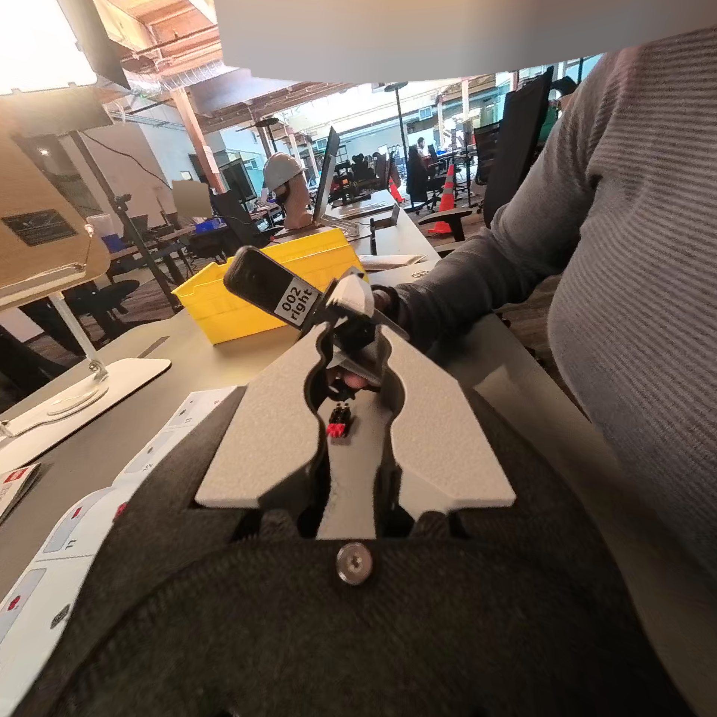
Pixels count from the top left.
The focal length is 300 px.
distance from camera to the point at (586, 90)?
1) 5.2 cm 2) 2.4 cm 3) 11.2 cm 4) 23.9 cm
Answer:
4
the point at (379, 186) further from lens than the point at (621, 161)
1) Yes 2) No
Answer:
1
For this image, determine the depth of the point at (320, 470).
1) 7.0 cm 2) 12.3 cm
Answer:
1
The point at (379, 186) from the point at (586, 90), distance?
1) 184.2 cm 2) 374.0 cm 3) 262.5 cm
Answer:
2
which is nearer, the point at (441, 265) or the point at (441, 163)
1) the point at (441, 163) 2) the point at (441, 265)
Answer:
2
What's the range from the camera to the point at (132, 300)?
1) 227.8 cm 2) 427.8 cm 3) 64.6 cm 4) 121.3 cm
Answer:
2
